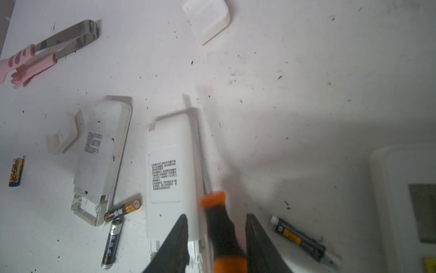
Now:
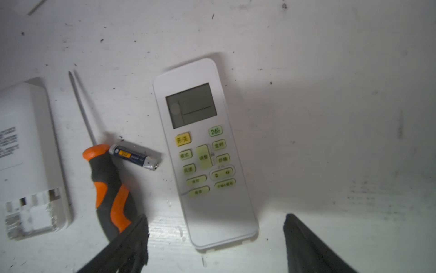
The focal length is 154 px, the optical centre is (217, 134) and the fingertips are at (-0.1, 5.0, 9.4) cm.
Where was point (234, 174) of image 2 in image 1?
out of view
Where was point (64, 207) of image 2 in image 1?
[208, 262]
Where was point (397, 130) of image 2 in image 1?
out of view
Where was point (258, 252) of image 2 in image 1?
out of view
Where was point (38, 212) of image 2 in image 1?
[190, 264]
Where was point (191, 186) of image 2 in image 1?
out of view
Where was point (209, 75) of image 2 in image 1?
out of view
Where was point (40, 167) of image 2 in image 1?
[196, 211]
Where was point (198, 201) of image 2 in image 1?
out of view
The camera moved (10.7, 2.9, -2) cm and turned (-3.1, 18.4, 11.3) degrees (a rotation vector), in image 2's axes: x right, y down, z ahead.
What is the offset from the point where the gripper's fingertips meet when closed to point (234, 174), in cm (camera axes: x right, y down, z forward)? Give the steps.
Match in image 1: out of view, so can't triangulate
Depth ≈ 11.4 cm
Right of the camera ≈ 1.3 cm
Down from the camera ≈ 2.8 cm
Offset = (right, down, depth) - fingertips = (1.3, 2.8, 11.4) - (-0.1, 5.0, 9.4) = (1.4, -2.2, 2.0) cm
Between the fingers? no
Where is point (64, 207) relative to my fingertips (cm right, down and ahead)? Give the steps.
Match in image 1: (208, 262)
Lens distortion: small
With the camera's turn undone = (208, 262) rotated by (3.1, -18.4, -11.3) degrees = (183, 258)
Disparity in x = 183 - 64 = 119 px
Pixels from centre = 183 - 217 = -34 px
Depth = (focal length * move right - pixels from centre * move ahead) / disparity = (154 * 10.7 - (-34) * (-2)) / 119 = (1647.8 - 68) / 119 = 1579.8 / 119 = 13.3 cm
Right of the camera ≈ -13.3 cm
Down from the camera ≈ 6.0 cm
Offset = (right, down, depth) - fingertips = (-13.3, 6.0, 13.3) - (-0.1, 5.0, 9.4) = (-13.2, 1.0, 3.9) cm
Between the fingers? no
